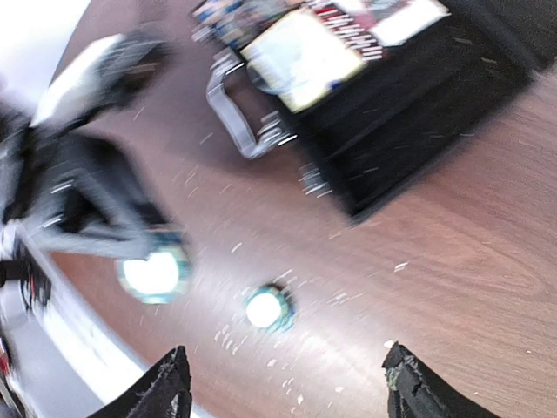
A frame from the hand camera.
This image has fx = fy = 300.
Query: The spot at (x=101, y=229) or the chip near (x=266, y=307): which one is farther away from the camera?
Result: the chip near (x=266, y=307)
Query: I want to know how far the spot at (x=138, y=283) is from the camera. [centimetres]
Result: 14.5 centimetres
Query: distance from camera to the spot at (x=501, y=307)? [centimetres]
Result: 19.0 centimetres
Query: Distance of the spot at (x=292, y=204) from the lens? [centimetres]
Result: 25.9 centimetres
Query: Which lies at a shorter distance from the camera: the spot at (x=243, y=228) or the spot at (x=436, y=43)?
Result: the spot at (x=436, y=43)
